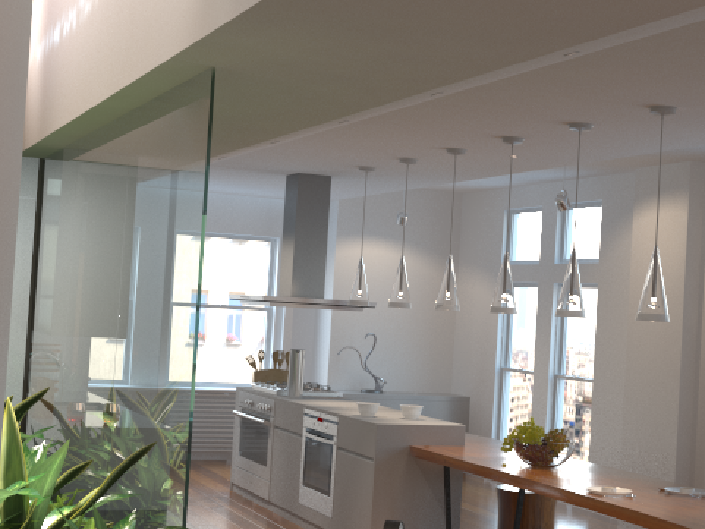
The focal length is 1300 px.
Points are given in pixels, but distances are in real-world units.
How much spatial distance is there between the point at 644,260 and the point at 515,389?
99.2 inches

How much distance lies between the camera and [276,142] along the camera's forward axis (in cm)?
745

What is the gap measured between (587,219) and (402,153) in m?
3.00

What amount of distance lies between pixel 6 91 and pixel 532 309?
878 centimetres

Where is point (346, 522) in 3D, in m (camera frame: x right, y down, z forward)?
(-0.03, 1.61, 8.15)

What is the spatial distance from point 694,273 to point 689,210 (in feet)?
1.48

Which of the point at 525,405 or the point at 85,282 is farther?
the point at 525,405

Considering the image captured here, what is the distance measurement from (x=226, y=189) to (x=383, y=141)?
14.3 ft

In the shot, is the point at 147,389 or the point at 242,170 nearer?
the point at 147,389

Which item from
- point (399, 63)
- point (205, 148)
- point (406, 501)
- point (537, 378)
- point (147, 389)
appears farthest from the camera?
point (537, 378)

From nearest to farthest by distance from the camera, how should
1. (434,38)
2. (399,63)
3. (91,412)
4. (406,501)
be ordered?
(434,38) < (399,63) < (91,412) < (406,501)

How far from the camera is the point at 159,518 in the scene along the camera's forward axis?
4438mm

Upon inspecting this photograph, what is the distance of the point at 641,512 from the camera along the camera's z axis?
5600 mm

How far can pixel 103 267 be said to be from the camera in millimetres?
5642

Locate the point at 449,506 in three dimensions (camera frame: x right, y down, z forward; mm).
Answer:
(575, 1432, 7683)

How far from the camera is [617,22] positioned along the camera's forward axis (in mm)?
3203

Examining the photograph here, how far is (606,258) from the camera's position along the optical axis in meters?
10.3

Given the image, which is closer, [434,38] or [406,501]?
[434,38]

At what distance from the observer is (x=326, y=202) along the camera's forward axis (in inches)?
396

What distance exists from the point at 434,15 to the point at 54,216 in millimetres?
4117

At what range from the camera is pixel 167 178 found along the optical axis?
15.3ft

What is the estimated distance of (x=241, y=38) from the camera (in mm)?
3729

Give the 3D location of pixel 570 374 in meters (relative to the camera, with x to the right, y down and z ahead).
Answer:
(1.85, 0.93, 10.95)
